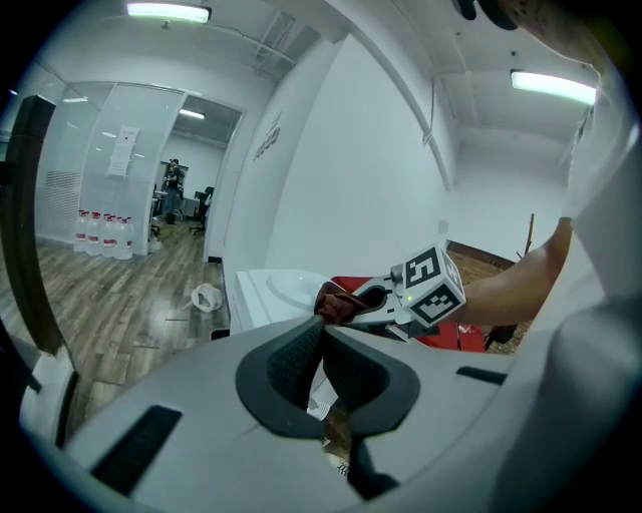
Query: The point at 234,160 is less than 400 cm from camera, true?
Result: yep
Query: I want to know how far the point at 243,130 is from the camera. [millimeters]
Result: about 1707 mm
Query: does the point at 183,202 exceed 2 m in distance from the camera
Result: yep
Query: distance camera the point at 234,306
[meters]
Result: about 0.340 m
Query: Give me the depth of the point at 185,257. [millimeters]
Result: about 1880 mm
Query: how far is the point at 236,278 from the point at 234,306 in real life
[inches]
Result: about 2.9 in
